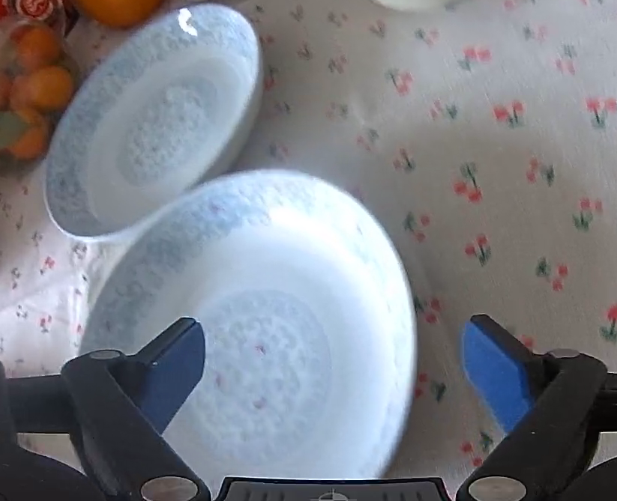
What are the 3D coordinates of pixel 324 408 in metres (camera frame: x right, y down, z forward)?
(0.006, 0.063, 0.217)

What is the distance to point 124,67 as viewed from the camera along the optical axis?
0.384 metres

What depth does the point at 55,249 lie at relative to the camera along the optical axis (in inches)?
14.13

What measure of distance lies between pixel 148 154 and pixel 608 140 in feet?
0.890

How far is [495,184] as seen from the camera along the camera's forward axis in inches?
9.15

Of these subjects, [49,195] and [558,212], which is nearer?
[558,212]

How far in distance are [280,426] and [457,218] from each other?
116 mm

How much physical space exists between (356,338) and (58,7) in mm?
427

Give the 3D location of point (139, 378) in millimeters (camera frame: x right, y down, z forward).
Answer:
(-32, 25, 103)

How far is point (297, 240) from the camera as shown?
0.249 m

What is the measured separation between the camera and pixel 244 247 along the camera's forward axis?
266 mm

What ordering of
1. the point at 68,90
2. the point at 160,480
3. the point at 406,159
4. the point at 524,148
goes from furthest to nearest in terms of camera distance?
the point at 68,90 → the point at 406,159 → the point at 524,148 → the point at 160,480

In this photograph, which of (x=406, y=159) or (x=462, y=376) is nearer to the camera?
(x=462, y=376)

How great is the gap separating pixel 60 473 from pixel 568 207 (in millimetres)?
209

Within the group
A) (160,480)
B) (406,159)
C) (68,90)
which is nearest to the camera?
(160,480)

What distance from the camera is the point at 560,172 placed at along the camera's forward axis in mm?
220

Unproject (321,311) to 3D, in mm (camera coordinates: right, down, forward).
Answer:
(5, 26, 232)

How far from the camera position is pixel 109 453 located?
0.223 ft

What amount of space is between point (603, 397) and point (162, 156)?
31.0cm

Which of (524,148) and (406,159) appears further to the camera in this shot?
(406,159)

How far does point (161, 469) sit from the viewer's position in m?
0.065

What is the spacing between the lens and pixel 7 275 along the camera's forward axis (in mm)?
381

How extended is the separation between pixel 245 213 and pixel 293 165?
0.137 ft
